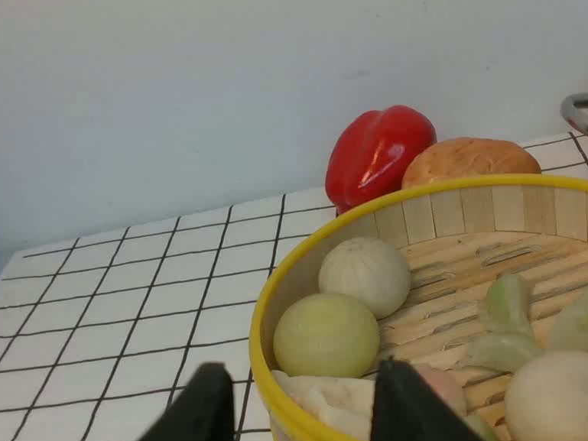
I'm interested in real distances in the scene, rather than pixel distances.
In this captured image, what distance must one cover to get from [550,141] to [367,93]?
0.150 meters

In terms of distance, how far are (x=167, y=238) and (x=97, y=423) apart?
0.203 metres

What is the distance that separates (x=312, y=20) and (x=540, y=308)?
28.2cm

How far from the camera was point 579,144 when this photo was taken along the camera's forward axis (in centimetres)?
53.8

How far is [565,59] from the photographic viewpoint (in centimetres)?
53.5

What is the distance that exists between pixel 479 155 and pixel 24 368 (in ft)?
1.073

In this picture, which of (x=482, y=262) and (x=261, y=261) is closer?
(x=482, y=262)

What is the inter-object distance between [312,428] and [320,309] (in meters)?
0.087

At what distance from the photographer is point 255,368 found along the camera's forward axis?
0.315 meters

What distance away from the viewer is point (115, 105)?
0.558 metres

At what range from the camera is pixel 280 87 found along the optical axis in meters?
0.549

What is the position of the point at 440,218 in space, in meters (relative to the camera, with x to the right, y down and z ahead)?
(0.091, -0.001, 0.428)

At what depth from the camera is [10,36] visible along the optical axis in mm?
535

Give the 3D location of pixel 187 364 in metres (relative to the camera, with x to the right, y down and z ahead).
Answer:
(-0.065, 0.088, 0.417)

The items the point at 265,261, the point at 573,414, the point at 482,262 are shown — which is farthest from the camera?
the point at 265,261

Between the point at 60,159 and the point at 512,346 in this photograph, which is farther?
the point at 60,159

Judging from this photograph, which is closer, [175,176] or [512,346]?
[512,346]

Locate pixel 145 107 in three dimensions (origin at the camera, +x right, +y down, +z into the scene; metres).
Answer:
(-0.119, -0.091, 0.558)

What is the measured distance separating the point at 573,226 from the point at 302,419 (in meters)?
0.213

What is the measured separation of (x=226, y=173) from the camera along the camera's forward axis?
1.917 ft

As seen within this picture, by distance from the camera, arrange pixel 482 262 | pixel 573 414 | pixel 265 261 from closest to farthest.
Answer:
pixel 573 414, pixel 482 262, pixel 265 261

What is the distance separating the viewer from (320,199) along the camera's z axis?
0.561 m

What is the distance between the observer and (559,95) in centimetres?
54.9
